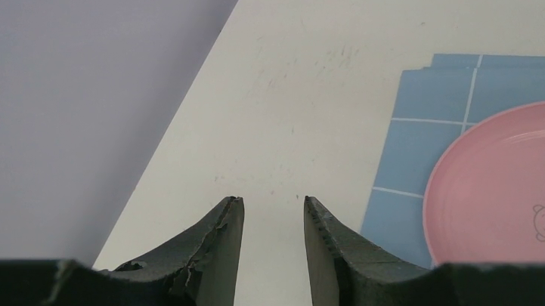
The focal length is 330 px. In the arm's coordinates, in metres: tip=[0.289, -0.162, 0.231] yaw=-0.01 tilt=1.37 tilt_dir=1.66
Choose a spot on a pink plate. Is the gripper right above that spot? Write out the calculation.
Pink plate: at (507, 211)
Where the gripper would land: (368, 272)
Offset right in the picture ≈ 0.128 m
Offset up in the picture ≈ 0.039 m
Picture right, in the arm's axes = (cos(yaw), sin(yaw)) = (cos(-0.01), sin(-0.01)) = (1.000, -0.010)
Picture up, in the arm's axes = (-sin(yaw), cos(yaw)) = (0.010, 1.000)
Move = offset right · picture right + offset up · picture up = 0.128 · (1.000, -0.010) + 0.039 · (0.010, 1.000) = (0.128, 0.038) m
Goal = tip + move = (0.289, -0.162) + (0.128, 0.038) = (0.417, -0.124) m
Distance to move = √(0.128² + 0.038²) = 0.134 m
Lined up (within 0.02 m)? 0.134 ≥ 0.02, so no
